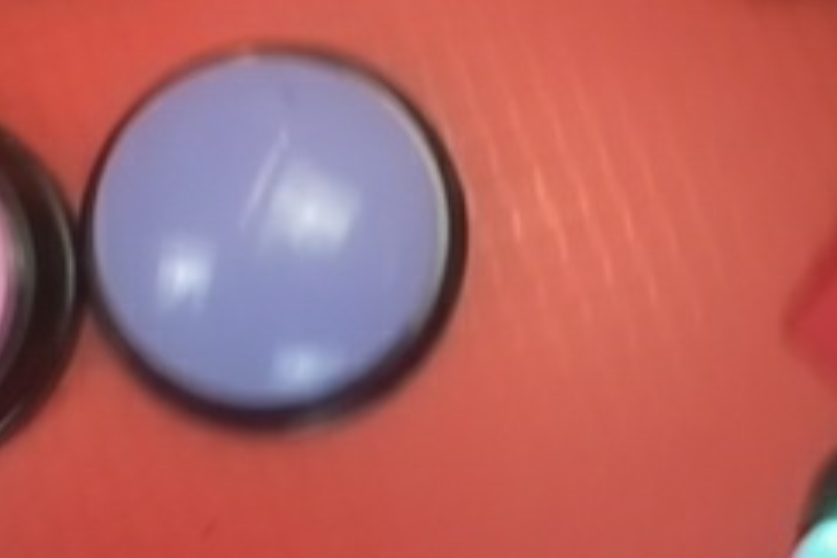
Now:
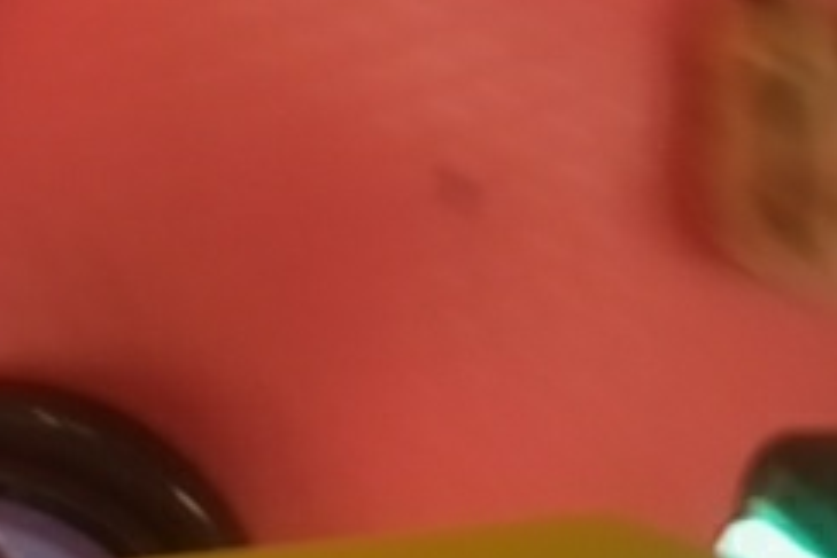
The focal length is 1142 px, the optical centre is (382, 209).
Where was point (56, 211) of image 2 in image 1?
out of view
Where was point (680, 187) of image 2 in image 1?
out of view
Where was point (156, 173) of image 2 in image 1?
out of view
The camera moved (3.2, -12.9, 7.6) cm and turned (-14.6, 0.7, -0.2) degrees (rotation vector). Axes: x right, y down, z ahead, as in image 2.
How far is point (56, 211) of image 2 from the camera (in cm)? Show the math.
In image 1: out of view, so can't triangulate
Estimated depth ≈ 17.3 cm
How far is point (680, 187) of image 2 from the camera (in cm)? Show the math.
In image 1: out of view, so can't triangulate
Estimated depth ≈ 17.5 cm
